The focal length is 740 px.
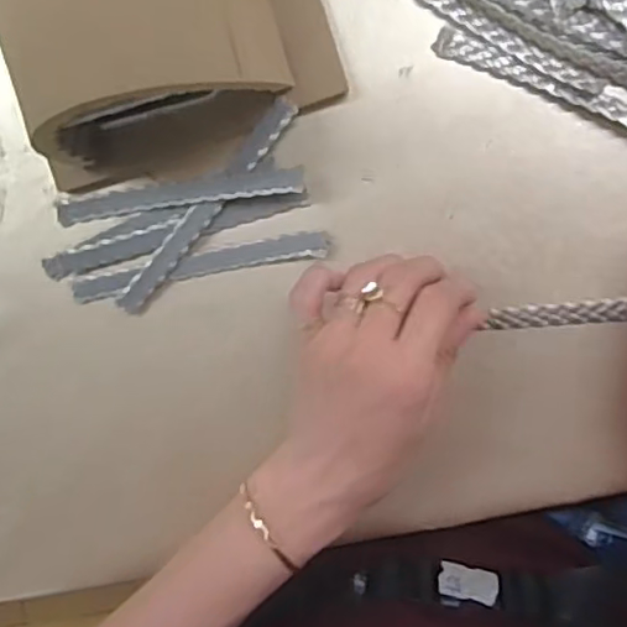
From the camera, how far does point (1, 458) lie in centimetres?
42.3

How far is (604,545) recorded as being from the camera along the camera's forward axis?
414 mm

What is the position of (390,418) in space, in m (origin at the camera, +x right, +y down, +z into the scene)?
(0.033, 0.045, 0.325)

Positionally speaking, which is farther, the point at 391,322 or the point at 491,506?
the point at 491,506

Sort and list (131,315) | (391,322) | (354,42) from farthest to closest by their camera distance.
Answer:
1. (131,315)
2. (354,42)
3. (391,322)

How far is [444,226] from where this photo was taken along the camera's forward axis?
370 millimetres

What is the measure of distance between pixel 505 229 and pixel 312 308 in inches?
4.26

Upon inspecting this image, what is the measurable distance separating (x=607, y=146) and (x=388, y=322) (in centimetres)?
14.4

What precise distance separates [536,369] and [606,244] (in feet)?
0.23

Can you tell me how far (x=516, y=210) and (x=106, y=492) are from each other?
0.27 m

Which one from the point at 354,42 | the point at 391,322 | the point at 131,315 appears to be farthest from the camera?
the point at 131,315

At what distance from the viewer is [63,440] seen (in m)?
0.42

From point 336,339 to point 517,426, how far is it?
114 millimetres

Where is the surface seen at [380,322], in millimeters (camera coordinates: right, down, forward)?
(30, 4, 328)

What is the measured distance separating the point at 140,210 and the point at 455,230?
163 millimetres

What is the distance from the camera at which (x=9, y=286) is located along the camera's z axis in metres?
0.40

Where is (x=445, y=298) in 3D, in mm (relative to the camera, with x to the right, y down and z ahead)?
(59, -7, 326)

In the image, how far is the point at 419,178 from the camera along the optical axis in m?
0.37

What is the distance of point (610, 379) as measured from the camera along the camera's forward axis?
36.9 centimetres

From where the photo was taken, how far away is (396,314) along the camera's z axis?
1.075 ft

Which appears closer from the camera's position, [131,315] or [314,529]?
[314,529]

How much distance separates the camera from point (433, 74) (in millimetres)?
357

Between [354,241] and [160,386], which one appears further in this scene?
[160,386]
